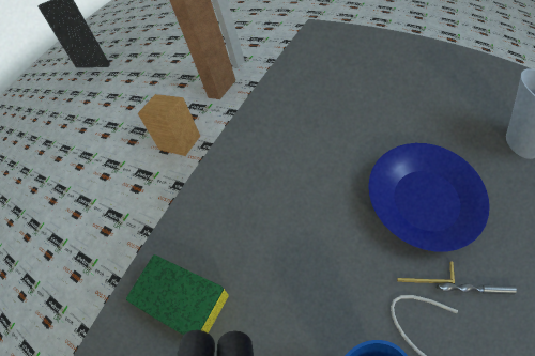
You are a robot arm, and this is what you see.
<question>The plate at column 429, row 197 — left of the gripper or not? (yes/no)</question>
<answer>No</answer>
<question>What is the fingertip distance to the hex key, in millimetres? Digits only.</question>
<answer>308</answer>
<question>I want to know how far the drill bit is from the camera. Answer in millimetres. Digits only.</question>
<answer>289</answer>
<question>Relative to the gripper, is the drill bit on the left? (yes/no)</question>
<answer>No</answer>
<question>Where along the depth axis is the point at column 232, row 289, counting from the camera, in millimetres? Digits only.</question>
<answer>382</answer>
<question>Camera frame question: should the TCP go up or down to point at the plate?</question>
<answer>up</answer>
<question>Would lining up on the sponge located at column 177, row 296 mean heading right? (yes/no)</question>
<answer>No</answer>
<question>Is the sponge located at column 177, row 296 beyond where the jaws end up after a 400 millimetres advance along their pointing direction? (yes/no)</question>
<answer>No</answer>
